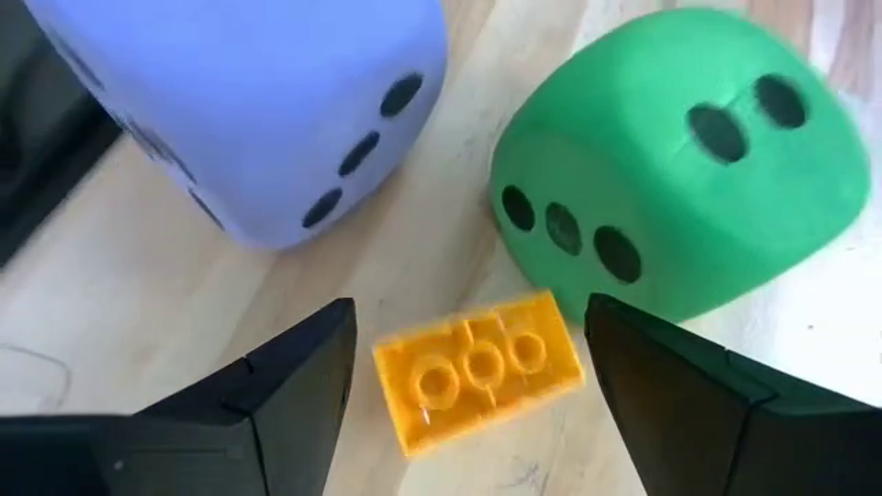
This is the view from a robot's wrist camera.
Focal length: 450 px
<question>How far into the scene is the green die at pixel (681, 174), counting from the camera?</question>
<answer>10.5 centimetres.</answer>
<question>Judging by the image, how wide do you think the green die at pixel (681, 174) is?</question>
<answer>7.2 centimetres.</answer>
